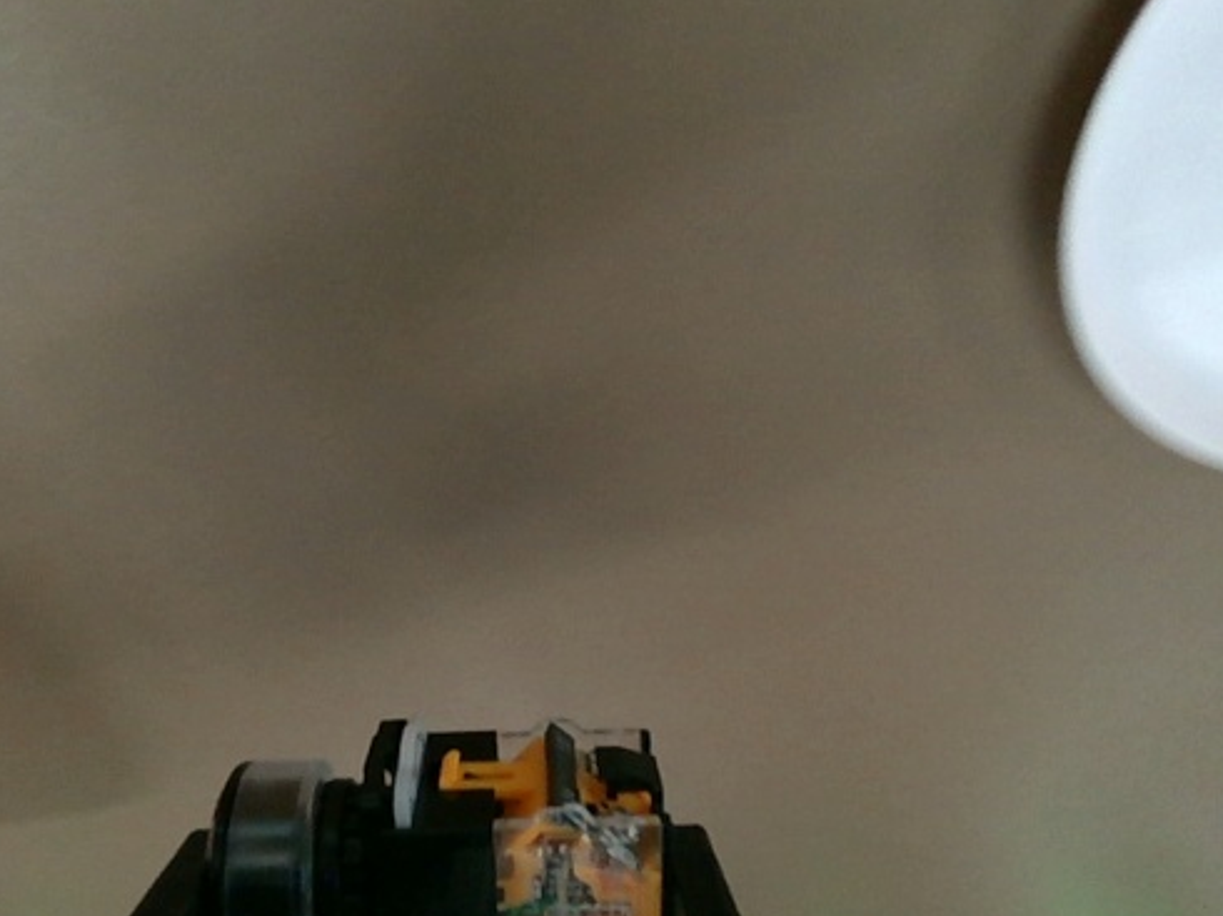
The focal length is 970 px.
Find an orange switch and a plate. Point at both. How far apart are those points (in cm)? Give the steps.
Orange switch: pixel (517, 869), depth ~ 13.7 cm
Plate: pixel (1204, 238), depth ~ 24.1 cm
Offset in the image plane ~ 21.2 cm
Depth offset = 24.1 - 13.7 = 10.4 cm
Straight-line distance = sqrt(offset in the image plane**2 + depth offset**2) = sqrt(21.2**2 + 10.4**2) = 23.6 cm
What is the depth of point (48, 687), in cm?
43.1
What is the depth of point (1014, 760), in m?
0.385
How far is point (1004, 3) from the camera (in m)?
0.220
